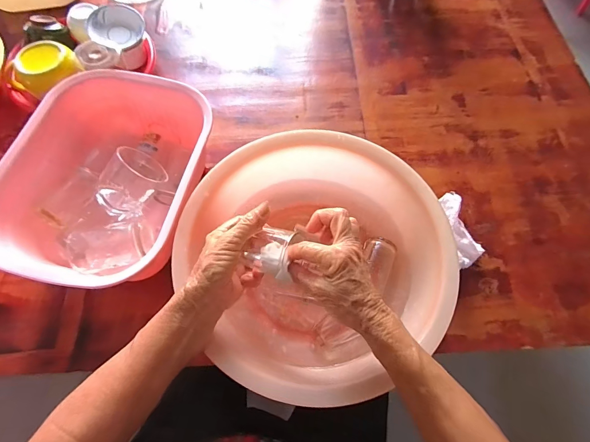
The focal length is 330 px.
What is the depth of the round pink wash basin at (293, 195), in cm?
43.4
